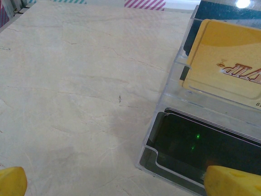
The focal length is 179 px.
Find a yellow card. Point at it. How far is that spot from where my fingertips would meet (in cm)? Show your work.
Where the fingertips would meet: at (114, 176), depth ≈ 9.3 cm
Yellow card: at (224, 63), depth ≈ 12.5 cm
Forward = object depth - fingertip depth = 12.5 - 9.3 = 3.2 cm
Right of the fingertips ≈ 7.8 cm
Down from the fingertips ≈ -6.8 cm
Straight-line distance = √(forward² + right² + down²) = √(3.2² + 7.8² + (-6.8)²) = 10.8 cm
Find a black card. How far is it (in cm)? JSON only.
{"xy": [206, 145], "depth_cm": 12.1}
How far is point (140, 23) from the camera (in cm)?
32.7
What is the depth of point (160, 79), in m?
0.229
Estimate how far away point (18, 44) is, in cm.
27.8
